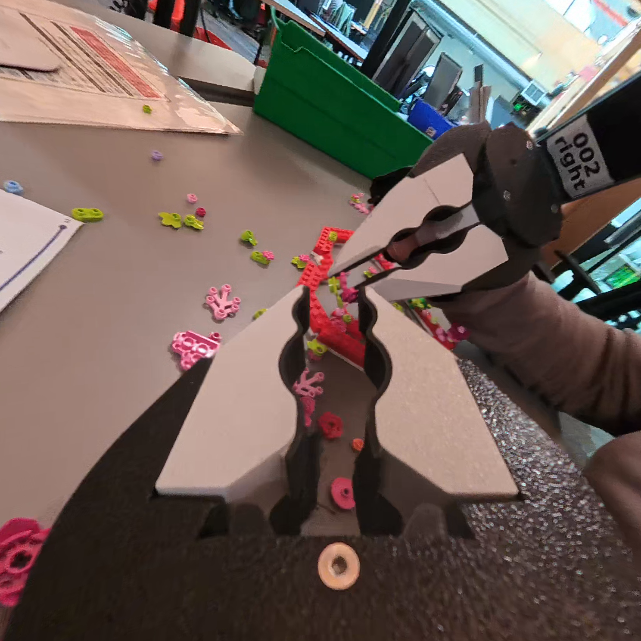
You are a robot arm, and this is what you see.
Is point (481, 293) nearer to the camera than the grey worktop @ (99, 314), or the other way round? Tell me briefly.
The grey worktop @ (99, 314) is nearer the lens.
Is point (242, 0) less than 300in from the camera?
yes
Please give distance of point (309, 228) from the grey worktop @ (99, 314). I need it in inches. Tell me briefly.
Approximately 9.0in.
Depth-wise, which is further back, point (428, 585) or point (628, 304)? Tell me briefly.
I think point (628, 304).
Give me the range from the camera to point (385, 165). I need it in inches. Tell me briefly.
22.7in or so.
